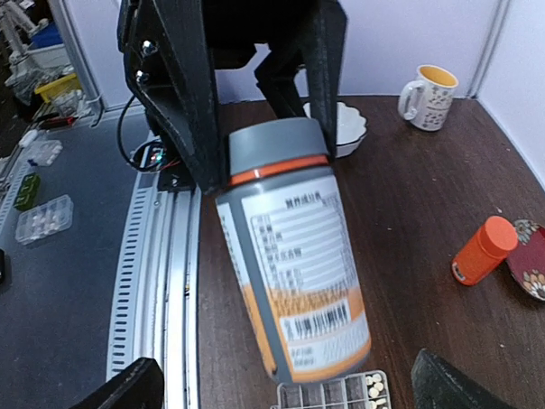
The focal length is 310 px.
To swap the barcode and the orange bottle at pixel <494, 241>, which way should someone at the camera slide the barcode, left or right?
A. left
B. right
B. right
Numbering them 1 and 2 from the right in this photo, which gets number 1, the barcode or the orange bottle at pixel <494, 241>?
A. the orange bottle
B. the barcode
A. the orange bottle
